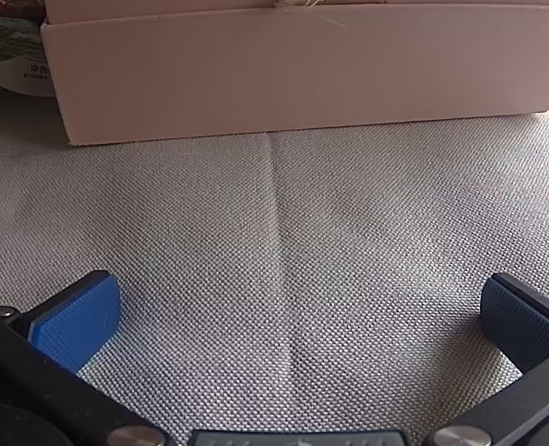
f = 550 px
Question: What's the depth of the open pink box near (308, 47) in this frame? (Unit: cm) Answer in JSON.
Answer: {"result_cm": 18.6}

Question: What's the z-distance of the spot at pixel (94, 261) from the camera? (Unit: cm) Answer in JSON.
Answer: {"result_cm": 16.4}

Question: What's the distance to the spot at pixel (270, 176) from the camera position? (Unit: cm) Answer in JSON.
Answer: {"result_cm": 18.9}

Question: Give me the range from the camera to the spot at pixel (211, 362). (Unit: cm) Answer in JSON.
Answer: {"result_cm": 13.8}

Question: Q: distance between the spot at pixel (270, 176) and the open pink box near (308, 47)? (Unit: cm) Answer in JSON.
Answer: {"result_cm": 4.7}

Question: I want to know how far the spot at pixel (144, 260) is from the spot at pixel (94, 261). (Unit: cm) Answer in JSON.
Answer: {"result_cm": 1.6}

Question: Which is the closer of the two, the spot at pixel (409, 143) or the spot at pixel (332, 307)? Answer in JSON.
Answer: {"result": "spot at pixel (332, 307)"}

